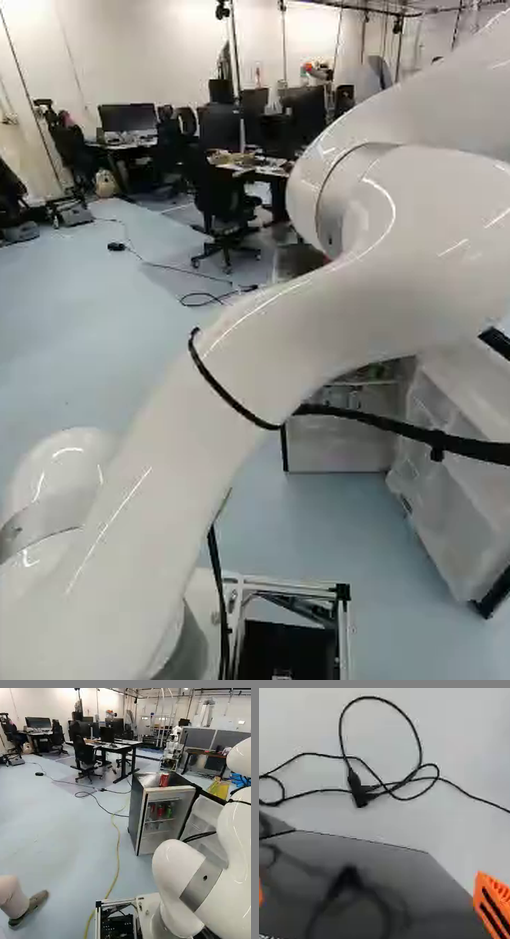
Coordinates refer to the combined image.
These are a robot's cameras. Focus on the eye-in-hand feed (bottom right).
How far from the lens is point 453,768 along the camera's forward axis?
0.966 meters

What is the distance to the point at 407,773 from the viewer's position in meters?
0.964

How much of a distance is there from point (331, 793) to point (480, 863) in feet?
1.918

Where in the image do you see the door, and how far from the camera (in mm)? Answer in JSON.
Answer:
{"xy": [334, 897], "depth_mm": 317}

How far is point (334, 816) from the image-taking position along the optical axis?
3.146 feet

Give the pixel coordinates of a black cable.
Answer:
[361, 789]

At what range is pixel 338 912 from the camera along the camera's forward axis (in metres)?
0.277

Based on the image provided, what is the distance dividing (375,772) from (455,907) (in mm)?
666

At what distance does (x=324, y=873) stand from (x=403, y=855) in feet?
1.205

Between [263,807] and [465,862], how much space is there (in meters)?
0.758

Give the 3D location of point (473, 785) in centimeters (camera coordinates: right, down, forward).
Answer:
(31.1, -9.5, 96.7)

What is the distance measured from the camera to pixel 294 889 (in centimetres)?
32.2

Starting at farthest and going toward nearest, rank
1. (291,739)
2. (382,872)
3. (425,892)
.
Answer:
(291,739)
(382,872)
(425,892)

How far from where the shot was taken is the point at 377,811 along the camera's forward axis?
0.962m

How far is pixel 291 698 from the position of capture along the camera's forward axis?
95.8 centimetres

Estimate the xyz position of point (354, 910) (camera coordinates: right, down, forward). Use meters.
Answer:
(-0.033, 0.107, 0.291)

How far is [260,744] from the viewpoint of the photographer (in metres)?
0.956

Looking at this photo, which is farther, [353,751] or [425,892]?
[353,751]

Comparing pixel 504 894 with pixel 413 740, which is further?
pixel 413 740
